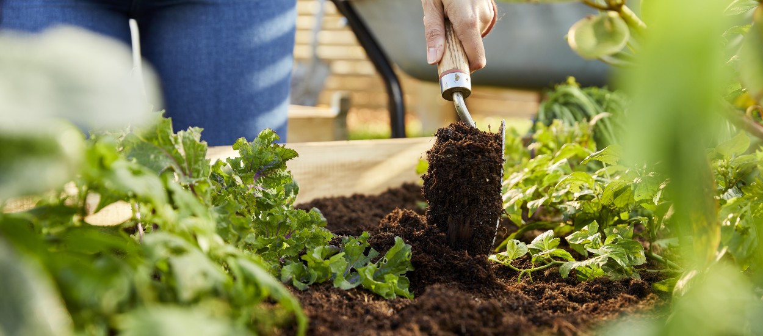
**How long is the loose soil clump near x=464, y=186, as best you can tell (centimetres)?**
Approximately 14.5 cm.

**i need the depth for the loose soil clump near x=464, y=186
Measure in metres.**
Close to 0.845 m.

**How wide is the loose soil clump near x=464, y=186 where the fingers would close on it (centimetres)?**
It measures about 8.5 cm.

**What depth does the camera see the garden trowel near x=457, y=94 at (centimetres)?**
89.8 cm from the camera.

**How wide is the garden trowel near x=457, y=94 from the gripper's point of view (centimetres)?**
Around 7.4 cm, I'd say.

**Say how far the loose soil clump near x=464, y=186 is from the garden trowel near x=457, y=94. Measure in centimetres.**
Roughly 11.9 cm in a straight line.

